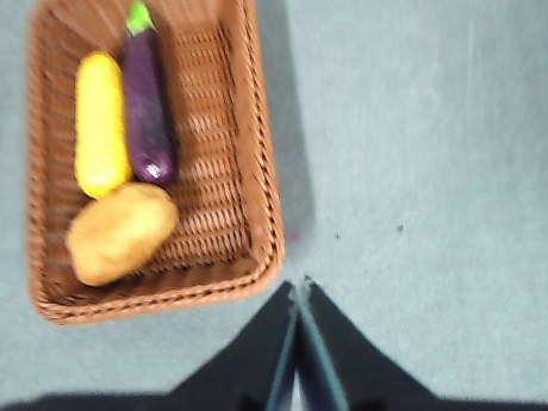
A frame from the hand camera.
### Find out if the spot at column 317, row 188 is farther than 40 inches from the camera
No.

### how far apart the spot at column 524, row 267 and the spot at column 317, row 188
Report lengths in inches.
Close to 6.9 inches.

### What's the camera depth reading for the spot at column 284, row 160 (inches)?
Close to 18.3 inches.

### Could you estimate how far the spot at column 542, row 97 is from the camera (inches)?
It's 17.3 inches away.

